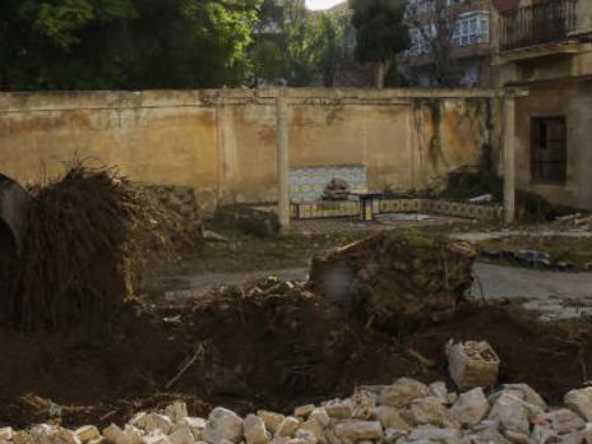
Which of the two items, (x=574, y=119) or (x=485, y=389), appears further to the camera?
(x=574, y=119)

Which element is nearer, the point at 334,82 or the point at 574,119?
the point at 574,119

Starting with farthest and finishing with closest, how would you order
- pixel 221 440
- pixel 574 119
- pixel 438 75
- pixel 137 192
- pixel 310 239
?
1. pixel 438 75
2. pixel 574 119
3. pixel 310 239
4. pixel 137 192
5. pixel 221 440

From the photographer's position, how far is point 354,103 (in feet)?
54.4

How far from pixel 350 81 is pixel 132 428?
111ft

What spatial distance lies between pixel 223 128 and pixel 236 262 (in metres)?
4.16

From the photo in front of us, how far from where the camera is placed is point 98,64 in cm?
1854

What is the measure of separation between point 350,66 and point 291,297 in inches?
1227

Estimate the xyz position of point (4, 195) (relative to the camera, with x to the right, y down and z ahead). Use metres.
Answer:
(-2.21, -0.19, 6.43)

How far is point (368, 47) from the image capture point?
26582mm

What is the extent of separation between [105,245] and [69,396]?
1.39 metres

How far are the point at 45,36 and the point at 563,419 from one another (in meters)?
14.9

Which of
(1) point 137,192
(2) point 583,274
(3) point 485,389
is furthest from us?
(2) point 583,274

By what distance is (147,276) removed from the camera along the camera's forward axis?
396 inches

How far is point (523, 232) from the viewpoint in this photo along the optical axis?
46.4ft

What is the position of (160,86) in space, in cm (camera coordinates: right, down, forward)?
(-321, -319, 2030)

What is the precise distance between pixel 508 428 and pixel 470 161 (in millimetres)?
13629

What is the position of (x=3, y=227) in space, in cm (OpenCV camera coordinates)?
(-230, 5, 667)

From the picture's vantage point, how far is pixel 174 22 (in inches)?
754

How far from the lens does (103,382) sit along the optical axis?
5.72m

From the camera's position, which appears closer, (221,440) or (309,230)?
(221,440)

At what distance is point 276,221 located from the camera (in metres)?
13.9

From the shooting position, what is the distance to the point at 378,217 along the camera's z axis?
15826 millimetres
